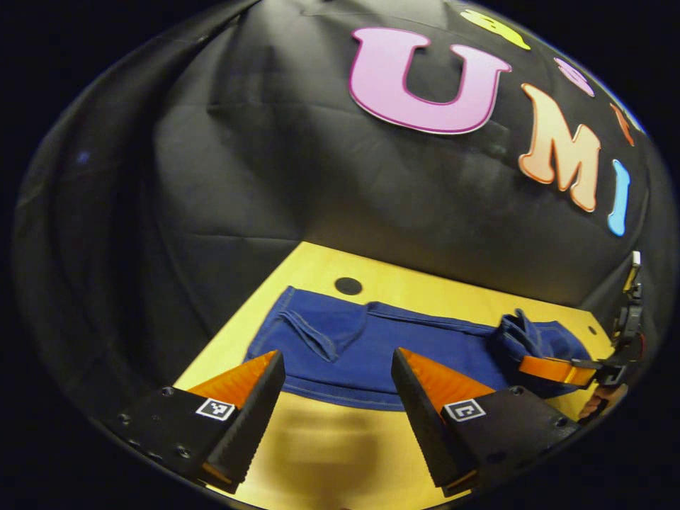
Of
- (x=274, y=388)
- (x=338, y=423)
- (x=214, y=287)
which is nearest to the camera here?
(x=274, y=388)

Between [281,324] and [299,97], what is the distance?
0.463 meters

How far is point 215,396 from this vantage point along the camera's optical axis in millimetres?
75

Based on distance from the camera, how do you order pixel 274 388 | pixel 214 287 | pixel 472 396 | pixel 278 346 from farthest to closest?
pixel 214 287, pixel 278 346, pixel 274 388, pixel 472 396

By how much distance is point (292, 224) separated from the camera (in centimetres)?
52.5

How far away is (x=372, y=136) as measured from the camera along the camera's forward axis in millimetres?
371

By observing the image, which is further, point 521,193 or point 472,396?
point 521,193

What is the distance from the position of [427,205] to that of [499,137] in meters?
0.234

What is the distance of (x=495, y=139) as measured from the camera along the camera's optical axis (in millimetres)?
303

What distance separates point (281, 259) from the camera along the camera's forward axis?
1.870 feet

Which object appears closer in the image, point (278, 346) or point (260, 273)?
point (278, 346)

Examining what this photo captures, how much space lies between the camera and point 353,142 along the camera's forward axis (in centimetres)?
38.6

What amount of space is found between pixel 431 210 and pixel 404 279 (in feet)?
0.590

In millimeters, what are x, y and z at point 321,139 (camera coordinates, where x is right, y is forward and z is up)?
(-36, 391, 258)

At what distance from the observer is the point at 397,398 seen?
216 millimetres

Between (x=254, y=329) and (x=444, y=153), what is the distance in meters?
0.467

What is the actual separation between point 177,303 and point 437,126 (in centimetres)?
79.5

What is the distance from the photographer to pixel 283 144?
0.406m

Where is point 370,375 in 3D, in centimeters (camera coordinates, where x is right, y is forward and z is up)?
(3.7, 24.4, -16.9)

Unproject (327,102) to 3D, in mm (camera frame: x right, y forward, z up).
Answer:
(-25, 340, 331)

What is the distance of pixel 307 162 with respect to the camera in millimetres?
426

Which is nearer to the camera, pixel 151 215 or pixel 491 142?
pixel 491 142

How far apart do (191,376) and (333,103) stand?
1.758 ft
